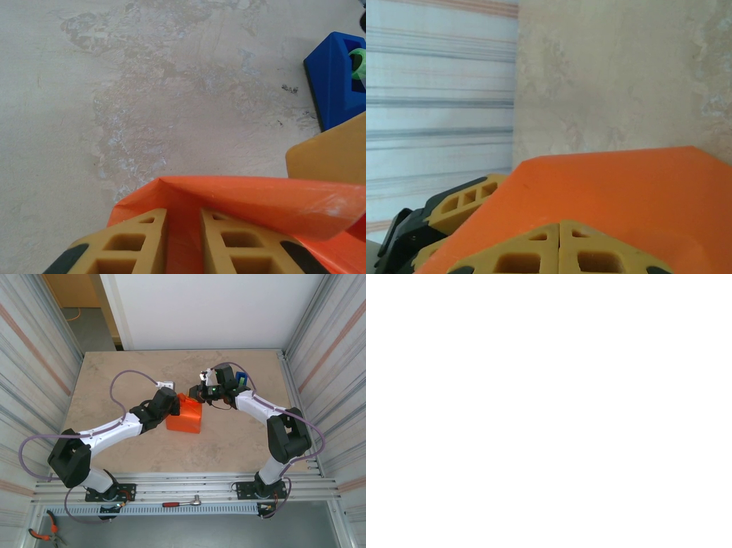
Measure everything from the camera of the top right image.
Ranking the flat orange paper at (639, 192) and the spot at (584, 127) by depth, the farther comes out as the spot at (584, 127).
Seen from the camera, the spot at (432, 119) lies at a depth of 66.1 cm.
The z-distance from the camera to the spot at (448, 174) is 71.3 cm.
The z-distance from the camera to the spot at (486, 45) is 65.9 cm.
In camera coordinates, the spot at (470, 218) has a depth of 12.8 cm.
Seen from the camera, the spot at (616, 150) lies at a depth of 33.1 cm.
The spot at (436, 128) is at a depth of 67.0 cm.
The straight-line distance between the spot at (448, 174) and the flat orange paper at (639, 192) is 65.7 cm.
